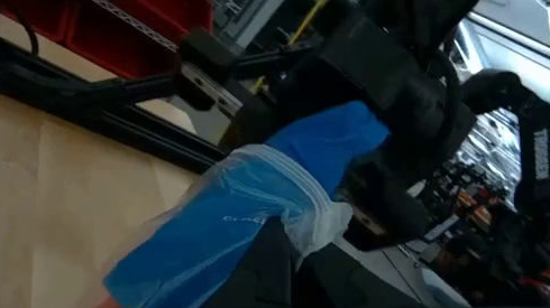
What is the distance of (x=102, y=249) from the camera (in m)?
0.283

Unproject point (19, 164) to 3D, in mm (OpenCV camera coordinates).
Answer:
(-211, 8, 287)

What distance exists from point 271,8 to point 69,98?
4.037 m

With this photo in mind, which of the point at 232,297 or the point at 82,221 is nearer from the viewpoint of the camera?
the point at 232,297

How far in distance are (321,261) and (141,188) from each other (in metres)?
0.343

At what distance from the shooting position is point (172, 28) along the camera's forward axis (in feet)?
5.639

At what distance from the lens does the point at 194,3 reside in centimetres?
192.4

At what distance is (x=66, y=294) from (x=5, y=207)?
79 mm

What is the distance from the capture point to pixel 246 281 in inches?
2.56

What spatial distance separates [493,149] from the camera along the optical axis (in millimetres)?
4479

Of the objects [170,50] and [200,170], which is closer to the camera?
[200,170]

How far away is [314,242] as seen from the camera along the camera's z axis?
3.34 inches

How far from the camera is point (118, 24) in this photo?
168.5cm

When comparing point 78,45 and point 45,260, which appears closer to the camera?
point 45,260

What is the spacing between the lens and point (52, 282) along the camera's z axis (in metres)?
0.231

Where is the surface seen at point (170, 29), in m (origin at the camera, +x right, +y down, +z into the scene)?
(-0.500, -0.591, 1.721)

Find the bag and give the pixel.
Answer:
(234, 224)

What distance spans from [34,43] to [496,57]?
17.321 ft
